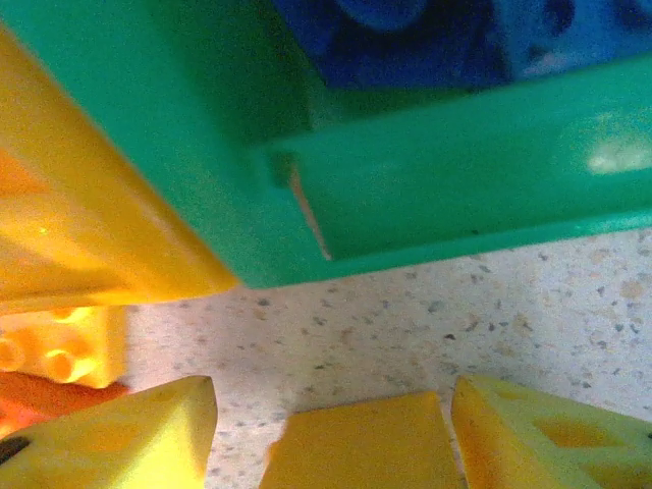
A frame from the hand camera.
Query: Compute the depth of the yellow brick at (x=358, y=443) in camera coordinates.
Result: About 8.7 centimetres from the camera.
Query: how far between the yellow brick at (x=358, y=443) and the surface at (x=73, y=359)
Result: 7.3 centimetres or so.
Query: Let me know the depth of the surface at (x=221, y=424).
Result: Looks like 11.0 centimetres.
